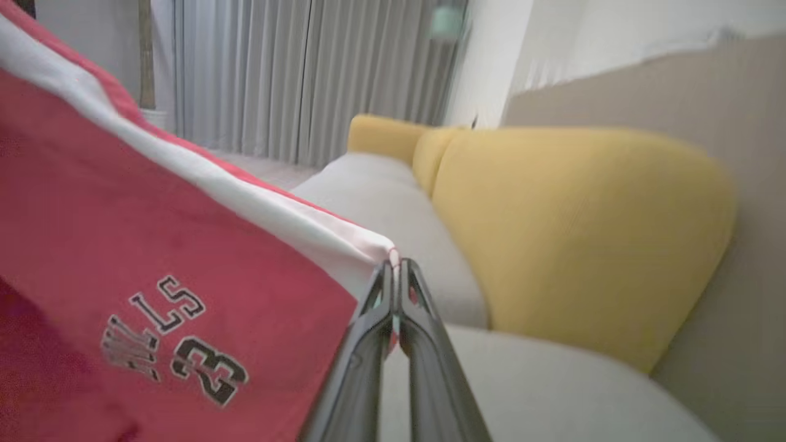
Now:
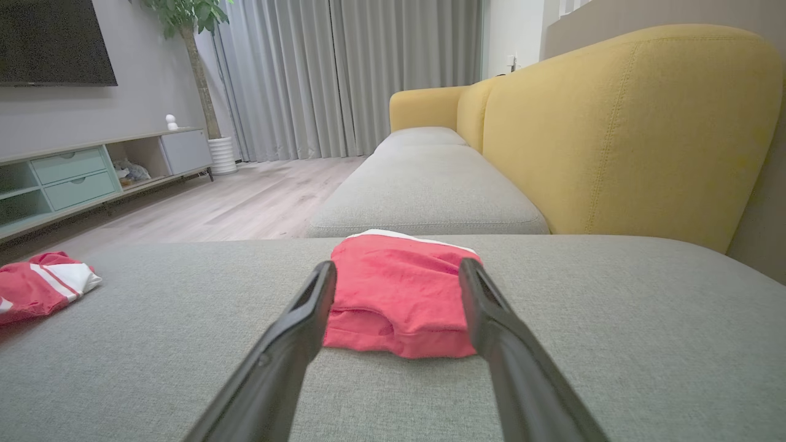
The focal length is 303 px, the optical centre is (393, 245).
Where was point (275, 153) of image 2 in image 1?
[216, 141]
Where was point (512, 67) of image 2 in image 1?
[473, 122]
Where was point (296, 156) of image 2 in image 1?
[239, 150]
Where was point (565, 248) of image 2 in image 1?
[511, 369]
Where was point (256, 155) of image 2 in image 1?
[194, 138]
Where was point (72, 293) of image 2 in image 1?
out of view
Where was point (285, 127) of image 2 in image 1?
[234, 117]
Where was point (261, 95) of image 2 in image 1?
[215, 77]
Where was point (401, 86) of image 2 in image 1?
[367, 104]
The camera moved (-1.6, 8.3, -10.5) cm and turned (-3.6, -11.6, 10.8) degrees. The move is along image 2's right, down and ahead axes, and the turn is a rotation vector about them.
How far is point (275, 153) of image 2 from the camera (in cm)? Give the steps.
In image 1: (216, 141)
Lens distortion: small
Corrected for the turn = (216, 141) rotated by (3.6, 11.6, -10.8) degrees = (272, 158)
Disparity in y = 158 - 153 = 5 px, too small to triangulate
Depth ≈ 379.0 cm
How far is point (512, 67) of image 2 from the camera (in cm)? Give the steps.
In image 1: (473, 122)
Lens distortion: small
Corrected for the turn = (473, 122) rotated by (3.6, 11.6, -10.8) degrees = (517, 69)
Disparity in x = 517 - 512 = 5 px, too small to triangulate
Depth ≈ 205.1 cm
